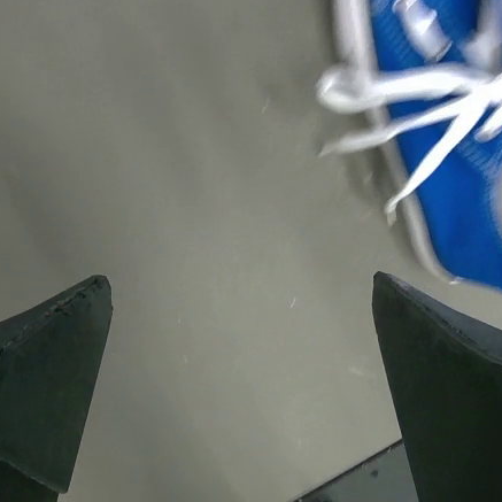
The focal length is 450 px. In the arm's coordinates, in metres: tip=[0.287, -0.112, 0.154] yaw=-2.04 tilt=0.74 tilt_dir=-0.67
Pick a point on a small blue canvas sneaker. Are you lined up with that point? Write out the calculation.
Small blue canvas sneaker: at (431, 22)
Where the gripper would land, going straight down: (202, 226)
Offset right in the image ≈ 0.121 m
Offset up in the image ≈ 0.114 m
Image right, in the arm's axes = (cos(yaw), sin(yaw)) = (cos(-2.04), sin(-2.04)) = (-0.452, -0.892)
Image up, in the arm's axes = (-sin(yaw), cos(yaw)) = (0.892, -0.452)
Move = offset right × image right + offset up × image up = 0.121 × (-0.452, -0.892) + 0.114 × (0.892, -0.452) = (0.047, -0.159) m
Target = tip + move = (0.287, -0.112) + (0.047, -0.159) = (0.334, -0.271) m
Length of the move = √(0.047² + (-0.159)²) = 0.166 m
Lined up (within 0.02 m)? 0.166 ≥ 0.02, so no
